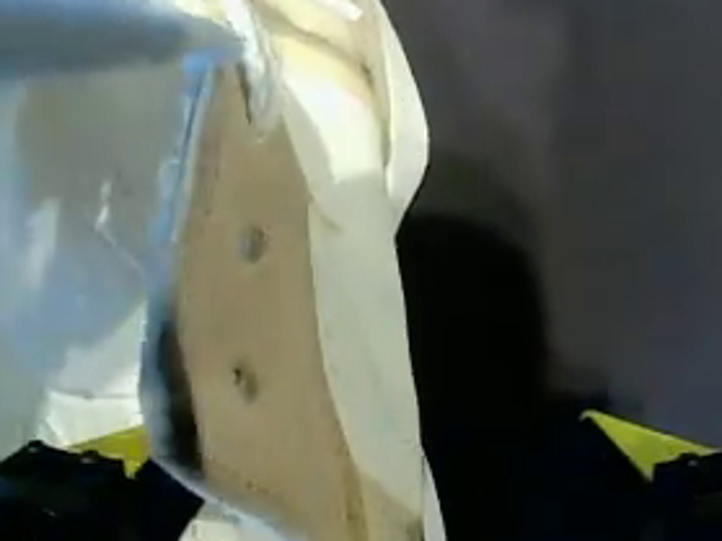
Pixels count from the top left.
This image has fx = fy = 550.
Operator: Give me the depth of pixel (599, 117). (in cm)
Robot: 14.9 centimeters
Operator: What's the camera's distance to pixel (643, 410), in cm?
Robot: 14.8 centimeters
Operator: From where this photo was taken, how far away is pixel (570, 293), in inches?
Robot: 5.9 inches
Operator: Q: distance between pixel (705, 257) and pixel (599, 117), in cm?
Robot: 5.6 centimeters
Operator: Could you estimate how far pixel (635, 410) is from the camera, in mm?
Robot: 148 millimeters
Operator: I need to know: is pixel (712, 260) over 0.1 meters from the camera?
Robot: yes
